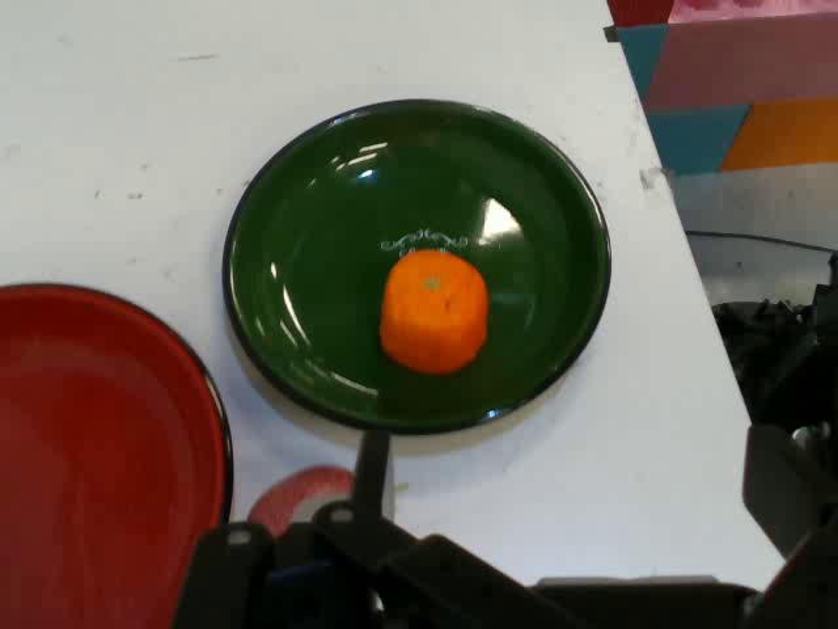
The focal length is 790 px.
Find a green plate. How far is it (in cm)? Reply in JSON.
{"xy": [301, 261], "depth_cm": 48.8}
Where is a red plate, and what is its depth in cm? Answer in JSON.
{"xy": [93, 446], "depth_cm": 43.5}
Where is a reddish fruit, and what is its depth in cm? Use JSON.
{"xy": [299, 494], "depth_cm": 37.2}
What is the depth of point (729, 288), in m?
1.146
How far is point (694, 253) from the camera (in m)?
1.180
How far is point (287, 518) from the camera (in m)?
0.366
